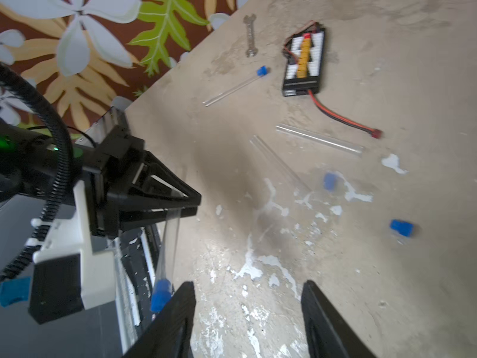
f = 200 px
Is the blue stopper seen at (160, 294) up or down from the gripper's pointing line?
In the end effector's frame, the vertical direction toward the blue stopper seen at (160, 294) is down.
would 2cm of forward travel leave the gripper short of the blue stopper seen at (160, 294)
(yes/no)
yes
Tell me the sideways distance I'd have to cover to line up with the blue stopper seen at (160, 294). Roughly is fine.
For the blue stopper seen at (160, 294): 7cm to the left.
